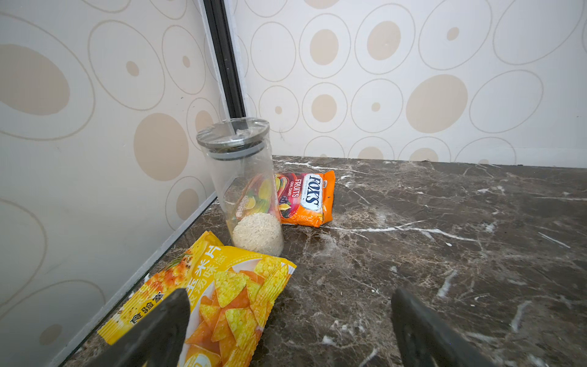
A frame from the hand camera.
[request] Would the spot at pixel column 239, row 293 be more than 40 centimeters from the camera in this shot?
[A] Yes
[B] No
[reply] [B]
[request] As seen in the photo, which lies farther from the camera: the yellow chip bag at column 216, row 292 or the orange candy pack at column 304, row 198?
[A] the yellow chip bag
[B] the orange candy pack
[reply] [B]
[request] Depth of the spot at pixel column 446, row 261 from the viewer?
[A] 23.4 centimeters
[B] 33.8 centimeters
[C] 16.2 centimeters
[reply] [A]
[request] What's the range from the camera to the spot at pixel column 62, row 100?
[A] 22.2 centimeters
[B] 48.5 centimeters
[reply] [A]
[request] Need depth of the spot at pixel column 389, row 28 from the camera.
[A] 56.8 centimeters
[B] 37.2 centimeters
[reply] [B]
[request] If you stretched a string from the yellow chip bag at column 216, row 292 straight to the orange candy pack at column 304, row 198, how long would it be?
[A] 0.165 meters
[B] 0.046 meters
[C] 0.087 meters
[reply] [A]
